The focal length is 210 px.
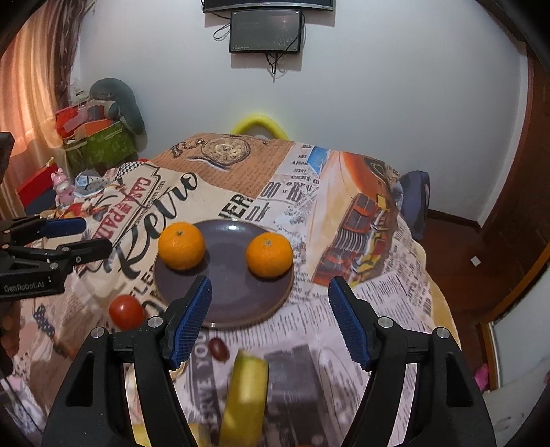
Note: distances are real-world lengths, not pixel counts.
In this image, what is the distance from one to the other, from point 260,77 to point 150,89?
79.3 cm

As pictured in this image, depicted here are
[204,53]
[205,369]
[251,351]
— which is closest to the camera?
[205,369]

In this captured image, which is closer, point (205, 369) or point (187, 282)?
point (205, 369)

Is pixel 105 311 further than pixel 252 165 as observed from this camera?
No

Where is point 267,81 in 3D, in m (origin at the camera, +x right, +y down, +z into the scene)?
(-0.006, -0.848, 1.026)

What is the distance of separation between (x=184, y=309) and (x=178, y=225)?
0.697ft

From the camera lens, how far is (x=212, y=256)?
1.006 ft

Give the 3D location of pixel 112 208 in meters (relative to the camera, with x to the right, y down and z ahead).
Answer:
(-0.314, -0.038, 0.342)

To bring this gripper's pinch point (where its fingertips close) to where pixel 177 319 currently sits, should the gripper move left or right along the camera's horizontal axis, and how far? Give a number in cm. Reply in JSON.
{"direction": "left", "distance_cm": 3.8}

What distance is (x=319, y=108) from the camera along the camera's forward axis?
42.81 inches

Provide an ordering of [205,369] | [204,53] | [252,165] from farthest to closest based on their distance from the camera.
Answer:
1. [204,53]
2. [252,165]
3. [205,369]

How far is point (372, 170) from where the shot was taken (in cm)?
49.5

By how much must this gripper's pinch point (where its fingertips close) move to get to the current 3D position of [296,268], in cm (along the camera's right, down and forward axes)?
(3.8, 2.2, 17.3)

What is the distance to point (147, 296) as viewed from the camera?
24.7 cm

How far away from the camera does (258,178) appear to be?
47.6 centimetres

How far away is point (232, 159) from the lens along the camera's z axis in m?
0.52

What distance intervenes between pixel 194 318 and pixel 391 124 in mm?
1416

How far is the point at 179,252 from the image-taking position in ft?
0.83

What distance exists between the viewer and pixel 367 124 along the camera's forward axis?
1087mm

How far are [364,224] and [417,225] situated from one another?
1.07 metres

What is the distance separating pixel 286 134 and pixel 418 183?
2.918 feet

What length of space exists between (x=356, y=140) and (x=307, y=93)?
42.4 cm

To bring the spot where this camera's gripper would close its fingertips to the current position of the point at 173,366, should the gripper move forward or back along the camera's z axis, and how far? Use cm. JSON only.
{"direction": "back", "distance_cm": 7.3}

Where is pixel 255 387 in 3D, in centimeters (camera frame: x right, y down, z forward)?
(-1.3, 15.2, 16.0)

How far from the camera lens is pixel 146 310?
0.23 meters

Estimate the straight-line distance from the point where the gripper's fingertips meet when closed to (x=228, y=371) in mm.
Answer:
140
